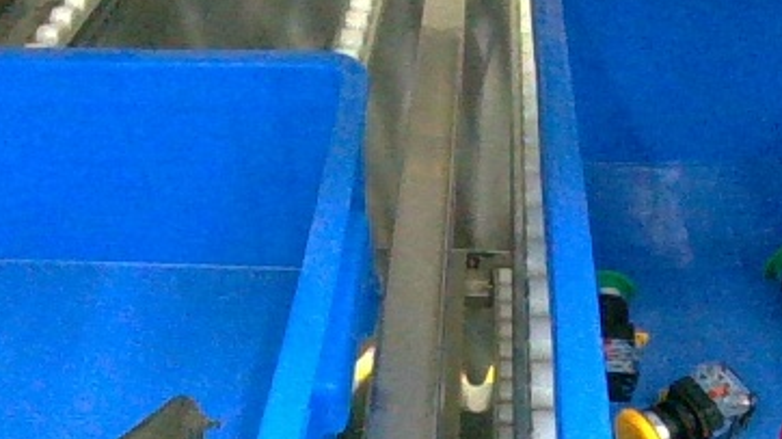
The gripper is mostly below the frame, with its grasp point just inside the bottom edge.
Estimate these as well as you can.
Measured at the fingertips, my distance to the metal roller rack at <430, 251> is 45 centimeters.
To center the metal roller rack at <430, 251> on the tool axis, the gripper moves 3 centimeters to the left and 21 centimeters down.
